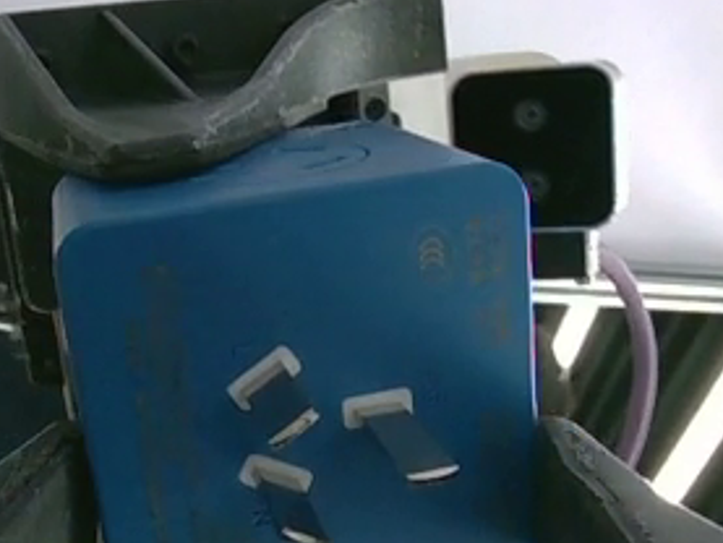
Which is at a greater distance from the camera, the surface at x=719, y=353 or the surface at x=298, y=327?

surface at x=719, y=353

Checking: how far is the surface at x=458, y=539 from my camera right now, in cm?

13.7

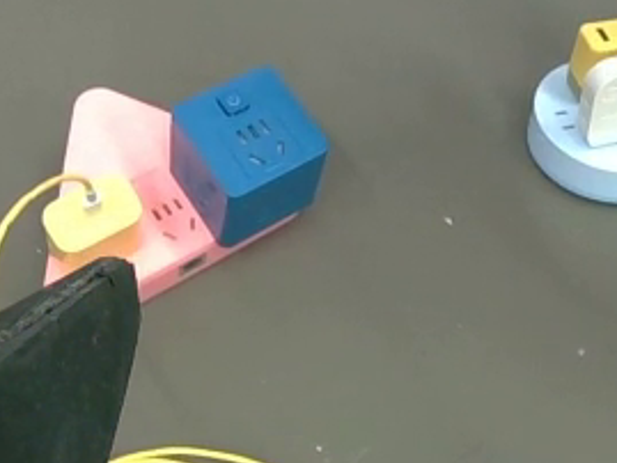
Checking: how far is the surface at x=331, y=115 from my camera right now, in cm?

56.9

